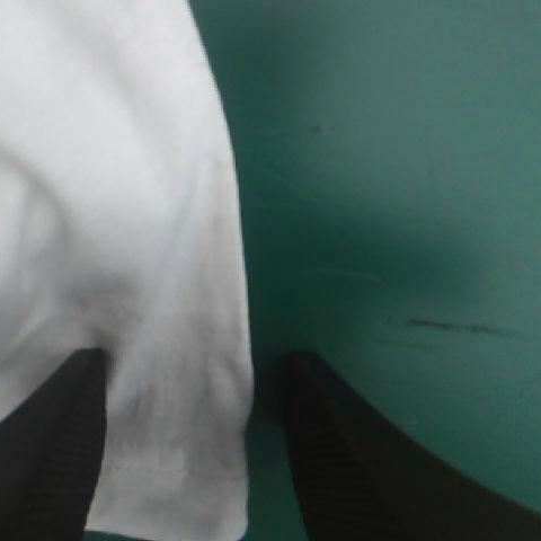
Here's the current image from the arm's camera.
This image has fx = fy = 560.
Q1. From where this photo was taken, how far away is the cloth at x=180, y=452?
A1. In camera coordinates, the cloth at x=180, y=452 has a depth of 123 mm.

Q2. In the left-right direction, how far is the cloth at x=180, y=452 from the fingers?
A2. The left/right displacement of the cloth at x=180, y=452 relative to the tool tip is 3 mm to the left.

